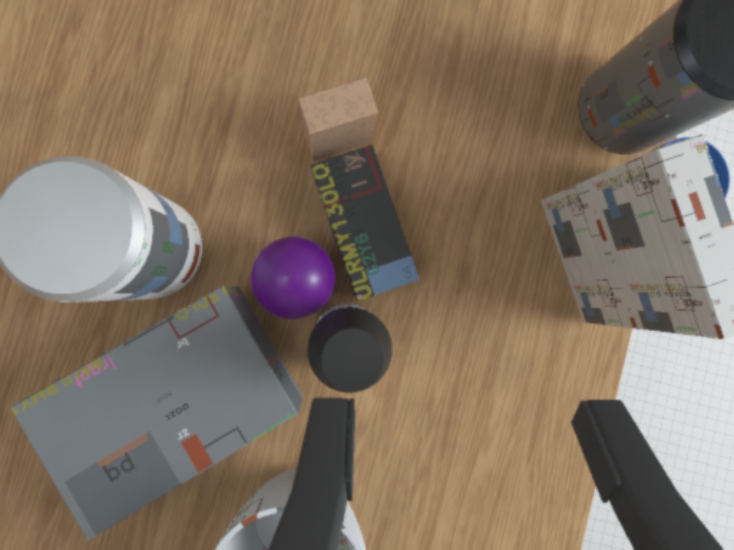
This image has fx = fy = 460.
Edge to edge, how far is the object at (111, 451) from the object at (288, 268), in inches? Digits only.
0.4
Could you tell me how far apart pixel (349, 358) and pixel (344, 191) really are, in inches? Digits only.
5.5
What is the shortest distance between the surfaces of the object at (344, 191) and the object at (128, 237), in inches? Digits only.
3.6
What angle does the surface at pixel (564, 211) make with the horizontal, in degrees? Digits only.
90
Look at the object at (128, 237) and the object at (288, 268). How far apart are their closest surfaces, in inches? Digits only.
1.7
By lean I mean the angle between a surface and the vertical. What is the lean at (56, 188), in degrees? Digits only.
90
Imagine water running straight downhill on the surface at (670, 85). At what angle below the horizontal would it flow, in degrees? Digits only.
90
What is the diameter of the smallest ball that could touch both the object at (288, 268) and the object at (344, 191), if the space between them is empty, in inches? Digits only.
0.3
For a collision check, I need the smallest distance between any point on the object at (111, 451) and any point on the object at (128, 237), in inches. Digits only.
0.7
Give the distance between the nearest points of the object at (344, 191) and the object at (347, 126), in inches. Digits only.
0.4
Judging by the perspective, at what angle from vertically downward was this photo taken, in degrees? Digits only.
5
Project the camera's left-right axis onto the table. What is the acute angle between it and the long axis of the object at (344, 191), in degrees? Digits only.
71
